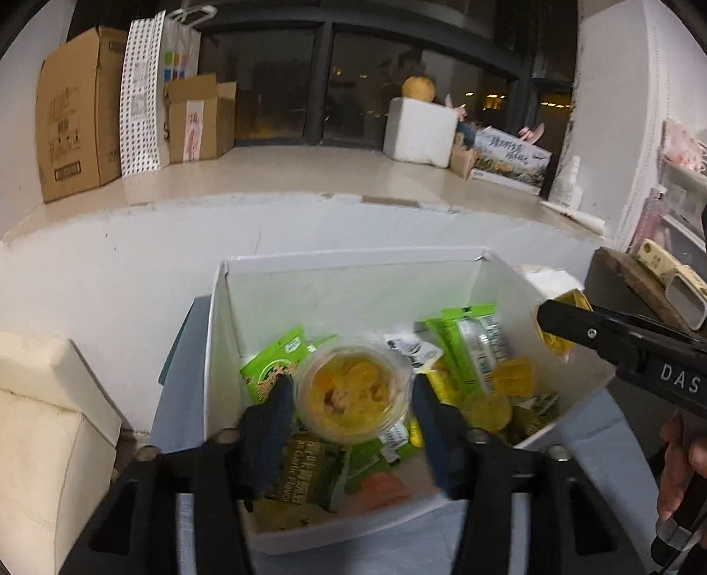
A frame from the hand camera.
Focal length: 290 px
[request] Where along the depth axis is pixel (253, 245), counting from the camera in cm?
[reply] ~38.7 cm
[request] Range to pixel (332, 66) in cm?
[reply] ~69.2 cm
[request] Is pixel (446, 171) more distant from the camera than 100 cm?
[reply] No
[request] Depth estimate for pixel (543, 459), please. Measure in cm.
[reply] ~6.1 cm
